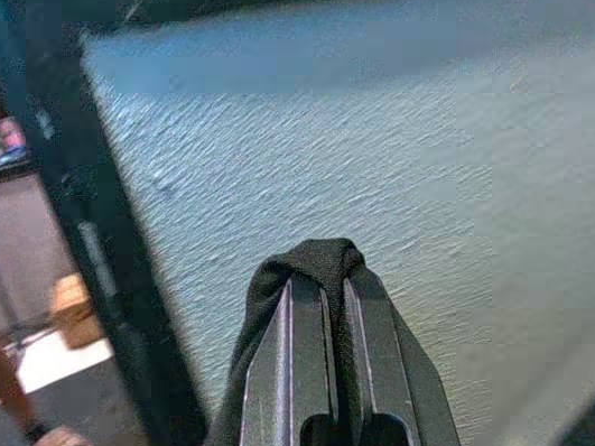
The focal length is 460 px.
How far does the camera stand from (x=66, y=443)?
1.528 m

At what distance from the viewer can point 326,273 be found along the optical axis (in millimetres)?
90

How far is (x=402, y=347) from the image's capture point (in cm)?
8.0

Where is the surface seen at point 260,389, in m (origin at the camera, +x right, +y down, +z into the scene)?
(-0.006, 0.025, 0.070)

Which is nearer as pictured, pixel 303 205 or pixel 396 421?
pixel 396 421

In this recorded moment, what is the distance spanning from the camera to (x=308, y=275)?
0.090 m

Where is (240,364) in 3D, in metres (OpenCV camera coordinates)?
(-0.010, 0.024, 0.076)

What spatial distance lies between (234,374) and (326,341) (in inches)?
0.64

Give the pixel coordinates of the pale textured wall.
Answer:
[389, 140]

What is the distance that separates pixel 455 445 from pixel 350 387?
17 mm

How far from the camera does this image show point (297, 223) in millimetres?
253

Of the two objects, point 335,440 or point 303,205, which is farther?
point 303,205

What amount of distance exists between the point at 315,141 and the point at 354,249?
0.157 metres

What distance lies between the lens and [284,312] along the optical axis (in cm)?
8.3

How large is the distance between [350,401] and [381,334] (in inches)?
0.50

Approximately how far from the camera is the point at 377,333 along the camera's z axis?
79 mm

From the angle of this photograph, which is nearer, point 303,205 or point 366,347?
point 366,347

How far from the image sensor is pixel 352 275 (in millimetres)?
92
